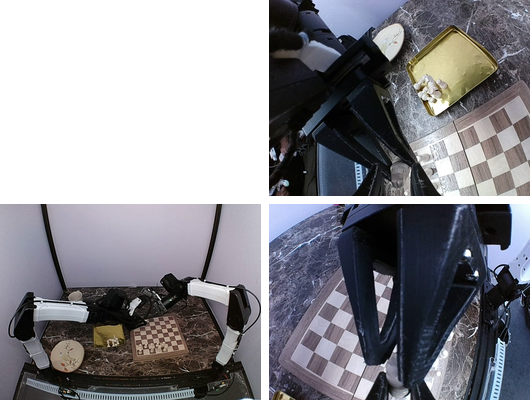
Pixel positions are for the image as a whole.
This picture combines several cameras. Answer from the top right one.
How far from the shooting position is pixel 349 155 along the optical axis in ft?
0.324

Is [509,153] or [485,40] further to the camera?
[485,40]

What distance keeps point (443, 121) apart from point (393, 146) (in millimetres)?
195

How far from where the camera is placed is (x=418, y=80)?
343mm

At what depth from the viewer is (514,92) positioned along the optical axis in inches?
6.48

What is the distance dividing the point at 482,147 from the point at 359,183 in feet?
1.199

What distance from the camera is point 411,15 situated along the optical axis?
45.6 cm

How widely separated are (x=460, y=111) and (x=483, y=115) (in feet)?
0.190

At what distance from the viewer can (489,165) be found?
16.2 cm

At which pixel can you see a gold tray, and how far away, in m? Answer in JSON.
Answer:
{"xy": [460, 45], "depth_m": 0.284}

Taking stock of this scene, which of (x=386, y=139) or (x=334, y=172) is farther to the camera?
(x=334, y=172)

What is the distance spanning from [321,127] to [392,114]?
64 millimetres

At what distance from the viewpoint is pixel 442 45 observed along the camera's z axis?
320 mm

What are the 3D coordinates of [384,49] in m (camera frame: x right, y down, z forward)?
(-0.038, -0.170, 0.474)

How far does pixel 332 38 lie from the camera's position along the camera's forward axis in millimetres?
120

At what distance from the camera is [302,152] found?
2.852 ft

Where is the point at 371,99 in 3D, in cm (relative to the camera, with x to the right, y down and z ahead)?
(-1.6, 0.1, 9.2)

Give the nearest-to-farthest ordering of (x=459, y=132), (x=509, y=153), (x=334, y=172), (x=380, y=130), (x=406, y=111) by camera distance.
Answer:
(x=380, y=130), (x=509, y=153), (x=459, y=132), (x=406, y=111), (x=334, y=172)
